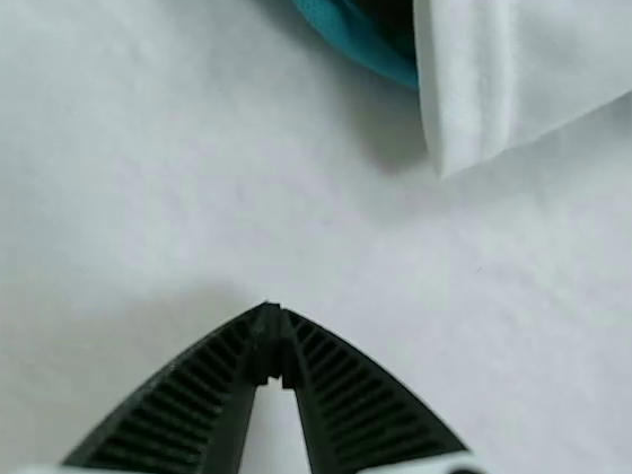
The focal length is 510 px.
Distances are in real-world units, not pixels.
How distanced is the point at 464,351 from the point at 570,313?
0.098 feet

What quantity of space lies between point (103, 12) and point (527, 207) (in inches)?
5.30

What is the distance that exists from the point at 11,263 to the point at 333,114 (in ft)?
0.325

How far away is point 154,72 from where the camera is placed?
14.8cm

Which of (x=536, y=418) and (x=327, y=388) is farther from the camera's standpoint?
(x=536, y=418)

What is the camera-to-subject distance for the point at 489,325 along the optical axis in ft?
0.447

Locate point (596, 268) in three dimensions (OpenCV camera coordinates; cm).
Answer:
(7.5, 0.8, 13.8)

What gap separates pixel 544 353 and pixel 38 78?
16.1 cm

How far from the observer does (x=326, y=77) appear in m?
0.147

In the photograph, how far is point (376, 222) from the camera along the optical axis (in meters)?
0.141

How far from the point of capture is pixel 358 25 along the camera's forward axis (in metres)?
0.149

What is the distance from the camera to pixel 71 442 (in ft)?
0.441

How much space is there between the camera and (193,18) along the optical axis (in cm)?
15.1

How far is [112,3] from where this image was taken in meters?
0.152

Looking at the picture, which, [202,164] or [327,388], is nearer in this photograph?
[327,388]

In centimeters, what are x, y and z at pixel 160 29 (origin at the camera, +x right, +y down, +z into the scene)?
(-4.6, -6.1, 15.1)

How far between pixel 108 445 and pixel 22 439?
0.073m

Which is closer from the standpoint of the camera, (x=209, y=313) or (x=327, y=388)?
(x=327, y=388)

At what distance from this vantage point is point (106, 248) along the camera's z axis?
14.1cm

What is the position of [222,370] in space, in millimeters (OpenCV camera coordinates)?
(-19, 27, 103)
